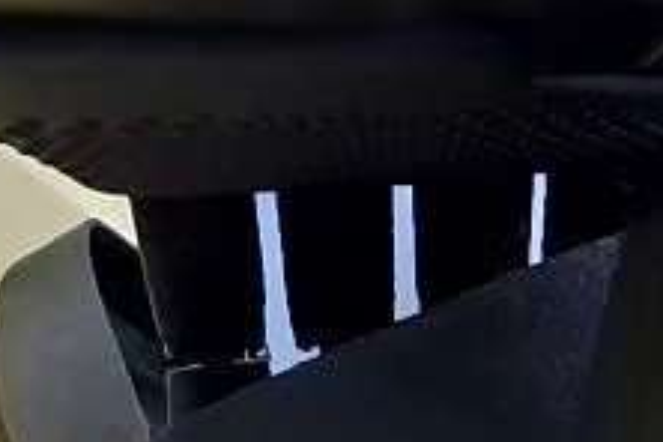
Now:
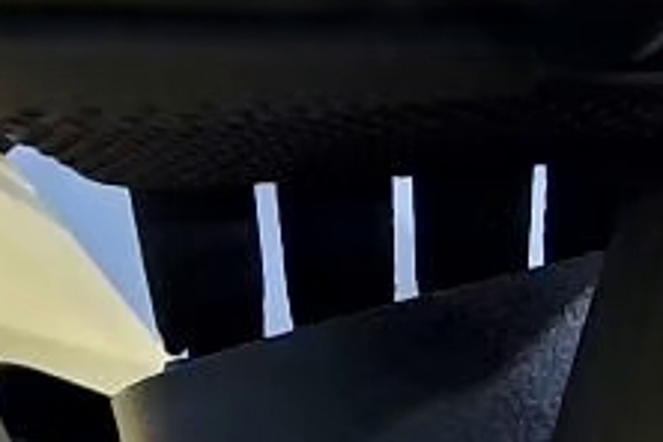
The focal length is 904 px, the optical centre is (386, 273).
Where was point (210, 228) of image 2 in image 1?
on the gripper
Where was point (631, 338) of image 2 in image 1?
on the gripper
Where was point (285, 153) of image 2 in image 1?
on the gripper
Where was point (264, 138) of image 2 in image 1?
on the gripper
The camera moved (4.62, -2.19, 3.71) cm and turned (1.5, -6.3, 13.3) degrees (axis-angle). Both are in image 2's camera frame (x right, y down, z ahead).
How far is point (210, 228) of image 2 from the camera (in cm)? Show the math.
In image 1: it moves with the camera, so can't triangulate
Estimated depth ≈ 12.0 cm
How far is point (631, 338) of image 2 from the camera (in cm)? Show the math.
In image 1: it moves with the camera, so can't triangulate
Estimated depth ≈ 8.1 cm
